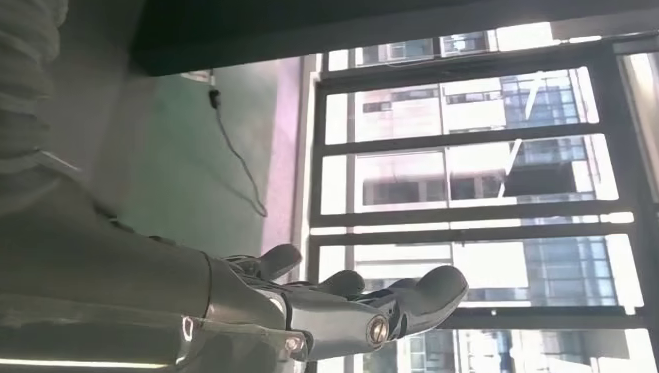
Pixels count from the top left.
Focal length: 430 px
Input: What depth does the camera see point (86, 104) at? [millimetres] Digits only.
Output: 379
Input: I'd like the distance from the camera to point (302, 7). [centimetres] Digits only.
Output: 39.7
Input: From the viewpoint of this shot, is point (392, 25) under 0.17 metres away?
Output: nope
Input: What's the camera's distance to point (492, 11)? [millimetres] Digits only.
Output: 360
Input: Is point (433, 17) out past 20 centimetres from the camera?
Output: yep
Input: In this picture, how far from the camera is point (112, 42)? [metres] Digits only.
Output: 0.412
